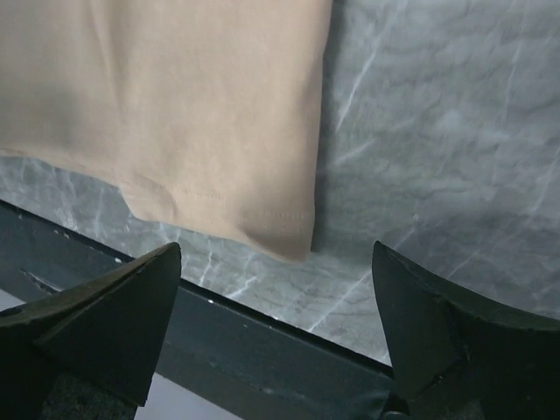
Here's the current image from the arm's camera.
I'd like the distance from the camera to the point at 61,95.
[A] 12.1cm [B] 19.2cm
B

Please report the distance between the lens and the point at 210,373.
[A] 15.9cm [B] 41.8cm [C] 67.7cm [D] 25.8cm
D

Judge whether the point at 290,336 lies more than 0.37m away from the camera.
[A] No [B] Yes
A

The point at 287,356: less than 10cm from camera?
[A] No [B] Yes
A

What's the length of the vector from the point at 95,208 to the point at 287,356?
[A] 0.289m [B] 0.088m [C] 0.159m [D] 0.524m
C

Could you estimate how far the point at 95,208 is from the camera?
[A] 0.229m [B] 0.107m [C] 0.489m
A

